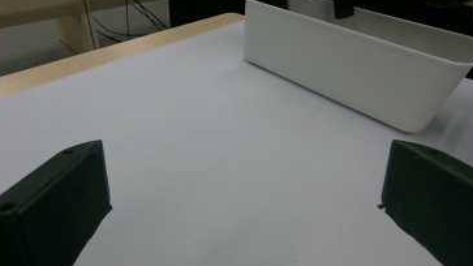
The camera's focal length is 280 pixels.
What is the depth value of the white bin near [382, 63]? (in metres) 0.308 m.
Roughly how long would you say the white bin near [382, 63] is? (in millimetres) 259 mm.
